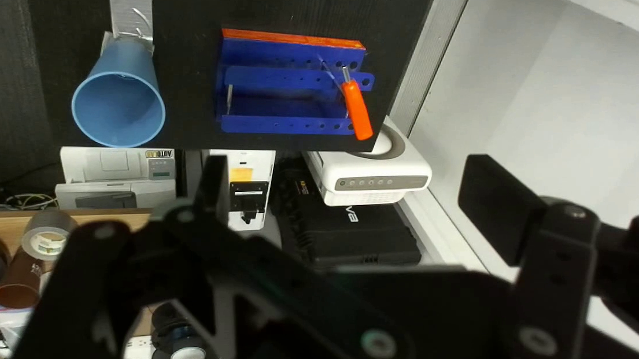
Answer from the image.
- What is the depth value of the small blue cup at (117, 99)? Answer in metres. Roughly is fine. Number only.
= 0.49
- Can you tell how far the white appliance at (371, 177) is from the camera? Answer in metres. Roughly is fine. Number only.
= 1.46
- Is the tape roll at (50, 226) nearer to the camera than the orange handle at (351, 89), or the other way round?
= orange handle
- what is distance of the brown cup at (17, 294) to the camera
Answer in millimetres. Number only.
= 918
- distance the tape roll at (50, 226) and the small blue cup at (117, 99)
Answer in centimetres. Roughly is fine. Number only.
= 55
